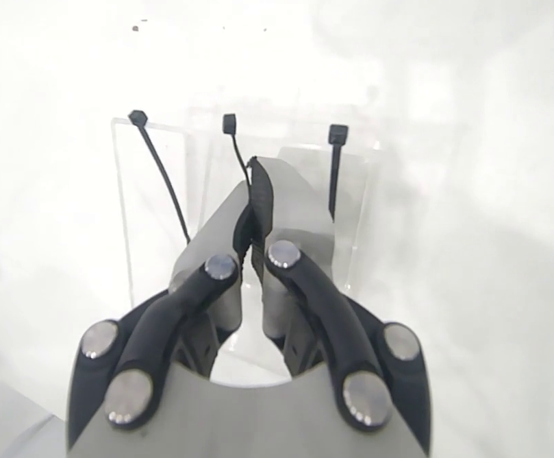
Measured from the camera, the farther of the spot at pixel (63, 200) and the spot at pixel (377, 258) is the spot at pixel (63, 200).
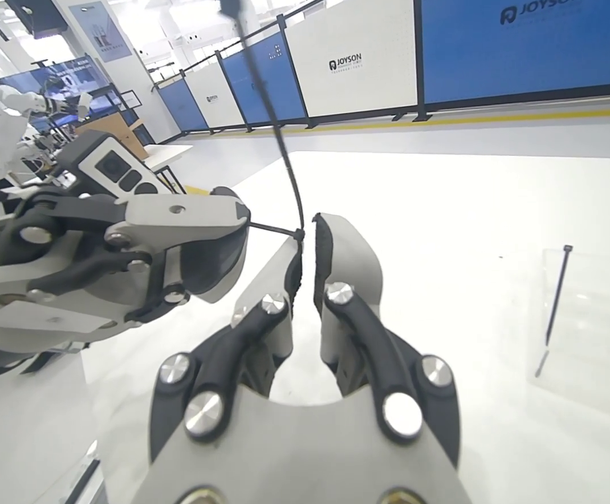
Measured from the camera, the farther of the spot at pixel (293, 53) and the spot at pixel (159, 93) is the spot at pixel (159, 93).
